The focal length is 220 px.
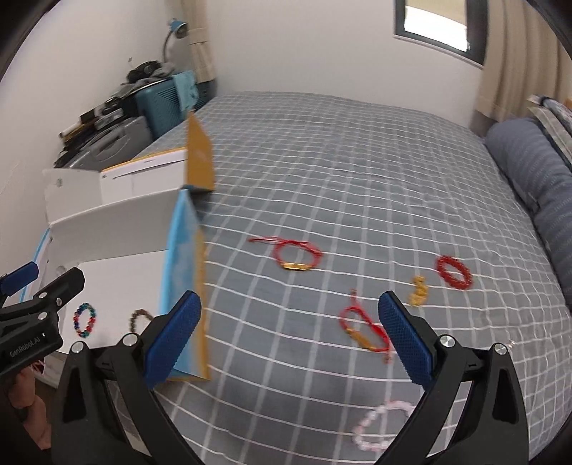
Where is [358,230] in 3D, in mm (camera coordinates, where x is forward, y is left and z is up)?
(391, -121, 4)

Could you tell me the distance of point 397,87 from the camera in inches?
32.24

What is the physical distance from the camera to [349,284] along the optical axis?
307 mm

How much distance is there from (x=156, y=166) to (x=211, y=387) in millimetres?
500

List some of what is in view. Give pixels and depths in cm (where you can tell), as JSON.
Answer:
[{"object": "checked bed", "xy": [358, 161], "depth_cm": 59.3}, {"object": "pink bracelet", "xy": [379, 426]}, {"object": "gold charm", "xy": [418, 292], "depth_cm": 28.7}, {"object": "multicoloured bracelet", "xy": [85, 319]}]

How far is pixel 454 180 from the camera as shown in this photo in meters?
0.545

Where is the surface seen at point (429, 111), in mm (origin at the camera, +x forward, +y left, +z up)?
(836, -707, 626)

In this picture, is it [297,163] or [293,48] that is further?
[293,48]

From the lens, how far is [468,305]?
10.29 inches

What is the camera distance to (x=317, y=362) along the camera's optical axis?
234 millimetres

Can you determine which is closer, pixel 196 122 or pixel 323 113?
pixel 196 122

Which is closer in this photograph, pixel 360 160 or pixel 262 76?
pixel 360 160

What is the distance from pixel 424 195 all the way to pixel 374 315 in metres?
0.380

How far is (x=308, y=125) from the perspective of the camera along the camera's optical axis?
0.789m

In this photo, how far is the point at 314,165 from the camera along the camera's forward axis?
57.1 cm

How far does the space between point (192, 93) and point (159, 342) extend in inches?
48.46

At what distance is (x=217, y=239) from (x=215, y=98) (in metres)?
1.055

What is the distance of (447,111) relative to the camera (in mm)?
795
